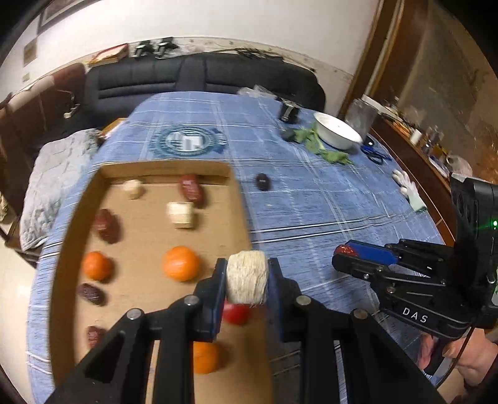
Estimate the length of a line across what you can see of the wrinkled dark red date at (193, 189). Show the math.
True span ~ 2.4 cm
Edges: (183, 195), (200, 186)
Span in pixels = sqrt((200 - 183)**2 + (195 - 186)**2) = 19 px
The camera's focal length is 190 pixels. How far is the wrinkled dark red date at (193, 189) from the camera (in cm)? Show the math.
Depth = focal length * true span / span in pixels = 190 * 2.4 / 19 = 24.0 cm
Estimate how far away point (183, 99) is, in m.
0.46
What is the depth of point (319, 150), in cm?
40.0
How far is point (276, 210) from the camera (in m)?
0.27
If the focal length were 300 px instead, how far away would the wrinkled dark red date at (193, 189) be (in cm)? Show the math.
Depth = focal length * true span / span in pixels = 300 * 2.4 / 19 = 37.9 cm
